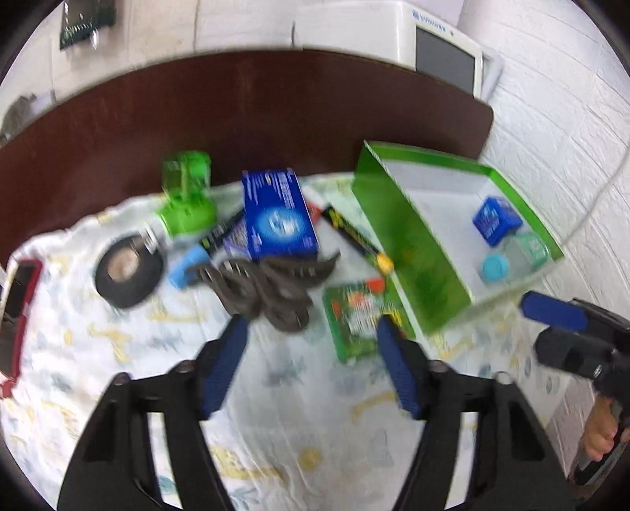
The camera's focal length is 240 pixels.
Where along the depth axis is the spot at pixel <234, 391>, counting from the camera? -> 5.6 inches
Where along the depth axis is the blue carton at <277, 216>, counting from the camera? -> 8.0 inches
Where along the depth axis is the dark grey clip at <272, 291>, counting from the camera? -> 6.4 inches
Where along the depth axis is the black tape roll at <128, 272>, counting from the camera? -> 6.5 inches
Where along the depth axis is the spot at pixel <326, 336>, counting from the camera? -> 7.1 inches
Where along the depth axis is the spot at pixel <261, 167>, counting from the camera? -> 9.4 inches
From this vantage point, how far off is the small blue box at <497, 224>? -> 10.4 inches
